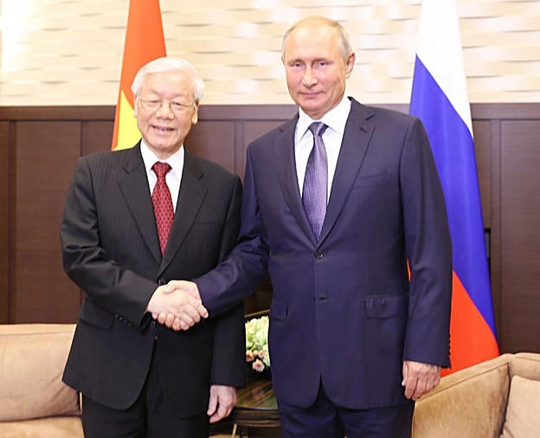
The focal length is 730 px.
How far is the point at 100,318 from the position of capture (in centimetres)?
225

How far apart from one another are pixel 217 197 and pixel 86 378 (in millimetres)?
697

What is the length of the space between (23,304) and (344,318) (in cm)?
291

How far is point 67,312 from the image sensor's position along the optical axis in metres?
4.37

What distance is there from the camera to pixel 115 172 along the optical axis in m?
2.32

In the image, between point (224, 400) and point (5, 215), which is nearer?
point (224, 400)

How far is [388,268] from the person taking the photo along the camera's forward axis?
207cm

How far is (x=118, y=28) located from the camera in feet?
14.2

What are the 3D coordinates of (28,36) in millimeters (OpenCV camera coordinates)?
(-1472, -1109, 4430)

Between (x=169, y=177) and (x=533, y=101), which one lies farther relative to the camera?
(x=533, y=101)

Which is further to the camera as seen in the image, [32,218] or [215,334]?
[32,218]

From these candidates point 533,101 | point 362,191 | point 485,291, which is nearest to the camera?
point 362,191

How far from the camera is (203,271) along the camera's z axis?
233cm

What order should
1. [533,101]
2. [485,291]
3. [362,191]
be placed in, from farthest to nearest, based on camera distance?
1. [533,101]
2. [485,291]
3. [362,191]

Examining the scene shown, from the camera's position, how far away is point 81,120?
14.2 feet

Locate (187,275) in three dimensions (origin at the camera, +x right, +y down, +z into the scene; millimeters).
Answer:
(-260, 178, 2285)

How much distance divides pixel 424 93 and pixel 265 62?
3.70ft

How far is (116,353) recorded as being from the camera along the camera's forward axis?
2217 mm

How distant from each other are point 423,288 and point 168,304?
747mm

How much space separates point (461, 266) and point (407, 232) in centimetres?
129

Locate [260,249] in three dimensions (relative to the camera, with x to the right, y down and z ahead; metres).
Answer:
(-0.03, 0.10, 2.35)

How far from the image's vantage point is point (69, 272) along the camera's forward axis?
88.5 inches

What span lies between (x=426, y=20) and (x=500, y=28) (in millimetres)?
722
